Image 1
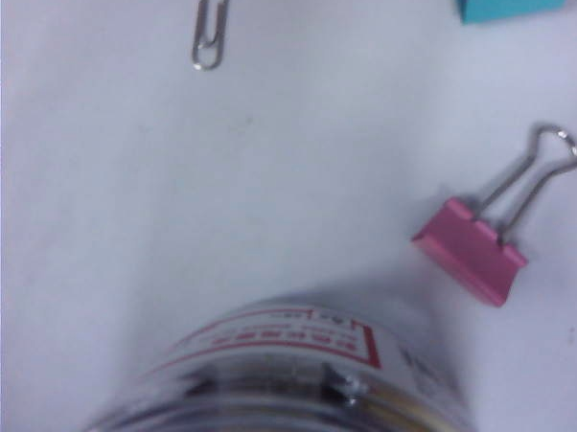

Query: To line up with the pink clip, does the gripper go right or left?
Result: right
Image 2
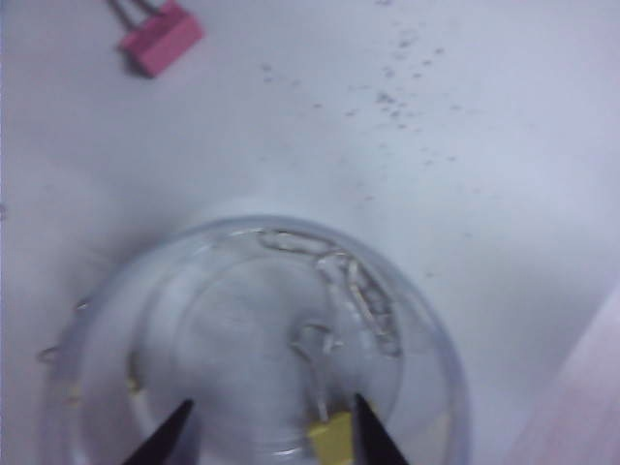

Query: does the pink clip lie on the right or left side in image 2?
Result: left
